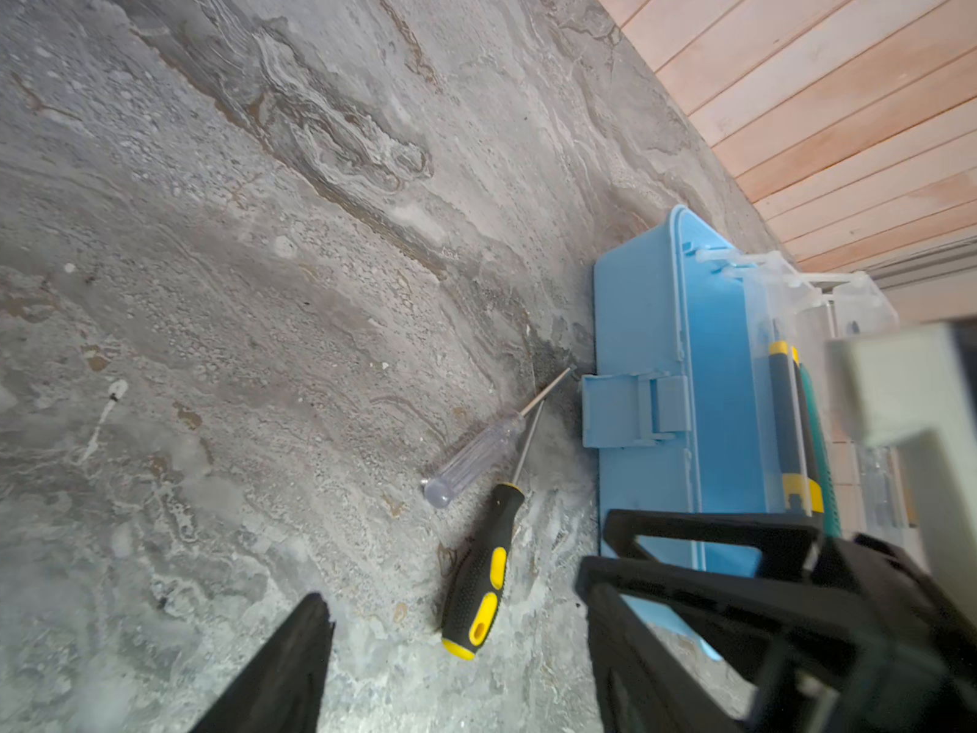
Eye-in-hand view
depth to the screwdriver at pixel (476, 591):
20 centimeters
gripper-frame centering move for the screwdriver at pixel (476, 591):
Right by 1 centimeter / down by 9 centimeters
